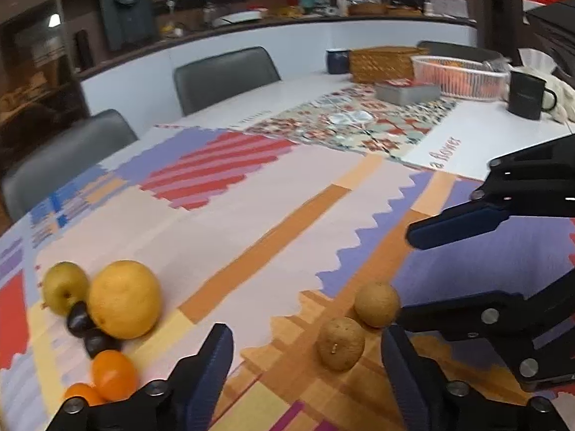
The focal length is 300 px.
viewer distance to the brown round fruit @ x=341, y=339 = 14.5 centimeters
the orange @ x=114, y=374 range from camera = 13.8 centimeters
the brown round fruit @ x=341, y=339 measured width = 2.5 centimeters
